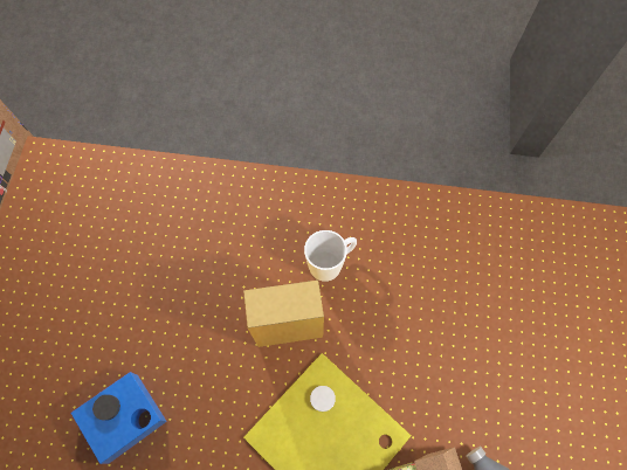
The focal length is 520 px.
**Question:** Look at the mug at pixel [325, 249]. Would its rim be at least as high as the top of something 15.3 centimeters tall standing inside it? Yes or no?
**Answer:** No

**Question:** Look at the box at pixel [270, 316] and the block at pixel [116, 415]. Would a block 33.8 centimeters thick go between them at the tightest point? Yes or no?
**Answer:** No

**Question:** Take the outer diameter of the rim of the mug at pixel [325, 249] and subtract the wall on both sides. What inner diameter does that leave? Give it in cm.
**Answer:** 7.0 centimeters

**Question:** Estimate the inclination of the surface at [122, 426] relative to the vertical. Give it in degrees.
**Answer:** 90°

